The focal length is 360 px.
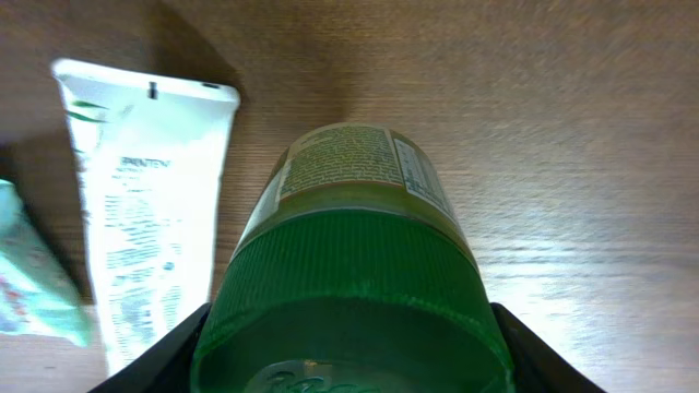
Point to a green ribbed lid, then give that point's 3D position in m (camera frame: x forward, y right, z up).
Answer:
(350, 251), at (0.067, 0.001, -0.011)

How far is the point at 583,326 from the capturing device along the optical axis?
23.5 cm

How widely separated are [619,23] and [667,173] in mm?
88

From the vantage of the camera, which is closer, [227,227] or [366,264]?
[366,264]

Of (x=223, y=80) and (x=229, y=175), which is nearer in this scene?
(x=223, y=80)

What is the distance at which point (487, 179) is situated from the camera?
20.0 centimetres

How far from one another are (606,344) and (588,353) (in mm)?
13

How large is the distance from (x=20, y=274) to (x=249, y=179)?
0.464 ft

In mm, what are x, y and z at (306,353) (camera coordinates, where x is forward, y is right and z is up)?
(68, -8, -30)

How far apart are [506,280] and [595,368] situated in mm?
104

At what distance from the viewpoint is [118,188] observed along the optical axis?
17.0cm

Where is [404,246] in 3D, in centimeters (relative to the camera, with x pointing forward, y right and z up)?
(7.0, 1.2, -1.0)

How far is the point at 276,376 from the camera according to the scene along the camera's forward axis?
7.1cm

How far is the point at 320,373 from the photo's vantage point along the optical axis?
0.231 ft

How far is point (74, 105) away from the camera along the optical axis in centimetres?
15.8

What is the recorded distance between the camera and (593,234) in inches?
8.24

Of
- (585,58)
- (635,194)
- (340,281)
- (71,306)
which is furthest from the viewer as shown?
(71,306)

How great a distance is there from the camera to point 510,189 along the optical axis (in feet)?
0.661
